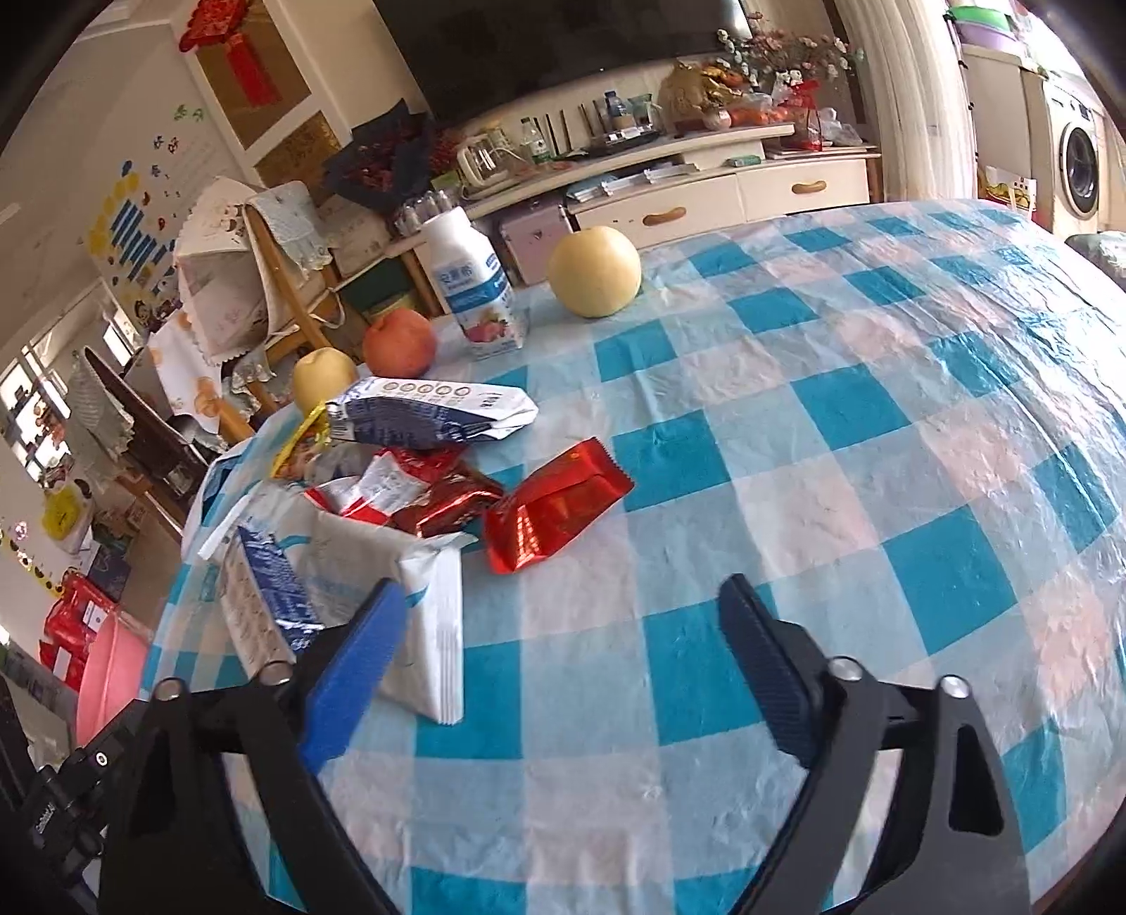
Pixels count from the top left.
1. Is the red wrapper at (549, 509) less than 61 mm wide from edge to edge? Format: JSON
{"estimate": true}
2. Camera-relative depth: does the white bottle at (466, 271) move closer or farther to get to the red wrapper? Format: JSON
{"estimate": "closer"}
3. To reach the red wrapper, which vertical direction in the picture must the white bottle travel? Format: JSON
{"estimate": "down"}
